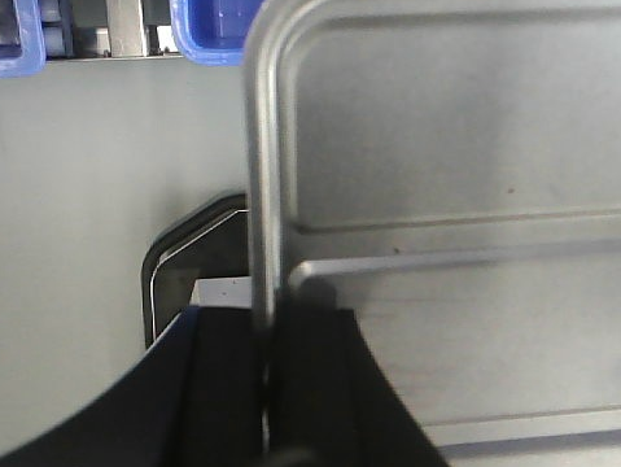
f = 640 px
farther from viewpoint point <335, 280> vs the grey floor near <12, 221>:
the grey floor near <12, 221>
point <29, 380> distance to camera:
39.4 inches
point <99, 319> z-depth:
39.8 inches
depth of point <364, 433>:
3.3 inches
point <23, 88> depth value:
35.1 inches
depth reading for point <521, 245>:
5.4 inches
